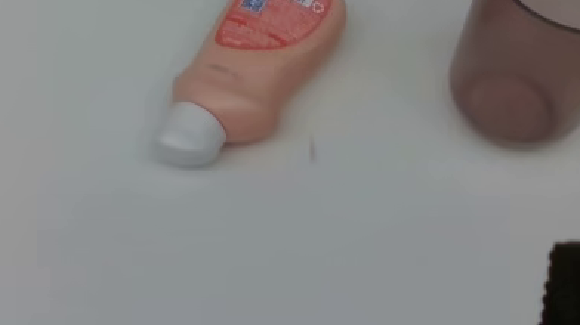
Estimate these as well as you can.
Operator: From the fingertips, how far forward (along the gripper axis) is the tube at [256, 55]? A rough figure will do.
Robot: Estimated 28 centimetres.
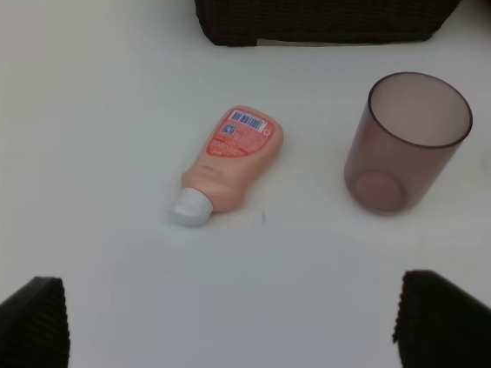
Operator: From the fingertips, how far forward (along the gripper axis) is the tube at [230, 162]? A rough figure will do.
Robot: Estimated 28 centimetres.
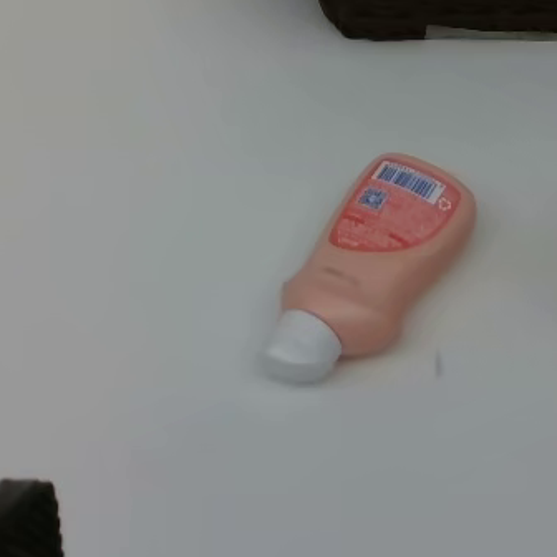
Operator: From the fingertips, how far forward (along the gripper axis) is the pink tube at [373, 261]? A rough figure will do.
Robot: Estimated 28 centimetres.
